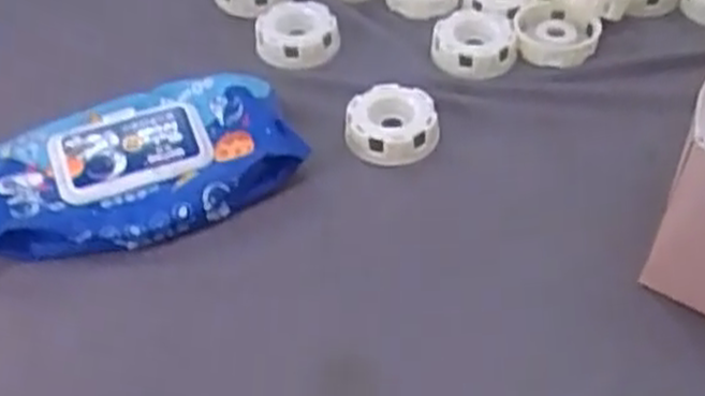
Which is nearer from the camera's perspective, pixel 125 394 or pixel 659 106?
pixel 125 394

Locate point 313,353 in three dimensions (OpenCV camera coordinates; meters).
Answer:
(-0.021, 0.085, 0.461)

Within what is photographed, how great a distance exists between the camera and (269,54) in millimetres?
649

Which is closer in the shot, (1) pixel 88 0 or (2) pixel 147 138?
(2) pixel 147 138

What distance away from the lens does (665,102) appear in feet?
1.947

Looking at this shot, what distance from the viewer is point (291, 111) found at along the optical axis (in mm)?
596

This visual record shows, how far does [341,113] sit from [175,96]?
11.1cm

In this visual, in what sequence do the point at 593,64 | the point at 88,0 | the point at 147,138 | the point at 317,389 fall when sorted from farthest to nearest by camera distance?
the point at 88,0
the point at 593,64
the point at 147,138
the point at 317,389

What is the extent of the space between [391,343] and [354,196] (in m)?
0.121

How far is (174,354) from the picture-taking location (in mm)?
465

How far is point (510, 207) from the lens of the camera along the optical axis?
1.786 ft

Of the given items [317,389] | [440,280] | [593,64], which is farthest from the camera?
[593,64]

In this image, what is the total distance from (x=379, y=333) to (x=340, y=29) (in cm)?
27.3

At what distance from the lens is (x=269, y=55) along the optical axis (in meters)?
0.649

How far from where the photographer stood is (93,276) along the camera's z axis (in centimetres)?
50.4

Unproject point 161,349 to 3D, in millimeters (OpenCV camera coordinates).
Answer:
(-104, 83, 468)

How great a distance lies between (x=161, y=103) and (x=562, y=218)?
26.9 cm

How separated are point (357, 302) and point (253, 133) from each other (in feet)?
0.462

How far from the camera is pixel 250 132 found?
1.810ft

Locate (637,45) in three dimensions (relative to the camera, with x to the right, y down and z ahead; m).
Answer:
(0.216, -0.115, 0.642)

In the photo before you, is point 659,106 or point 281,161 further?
point 659,106

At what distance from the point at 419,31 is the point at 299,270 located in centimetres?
25.1

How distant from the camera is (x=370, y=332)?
1.529 feet
